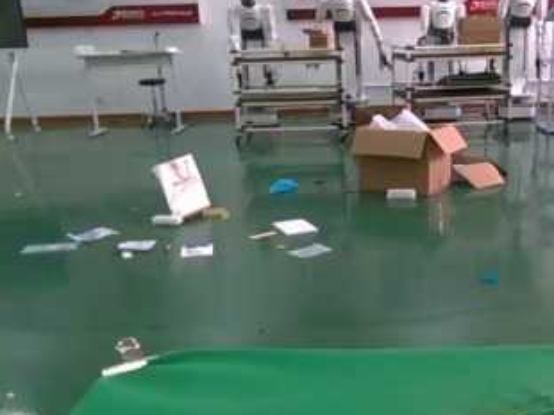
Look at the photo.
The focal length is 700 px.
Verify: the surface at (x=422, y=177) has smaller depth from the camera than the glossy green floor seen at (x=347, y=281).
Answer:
No.
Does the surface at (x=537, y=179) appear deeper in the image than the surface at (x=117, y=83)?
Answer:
No.
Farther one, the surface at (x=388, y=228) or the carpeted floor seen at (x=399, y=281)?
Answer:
Carpeted floor not visible.
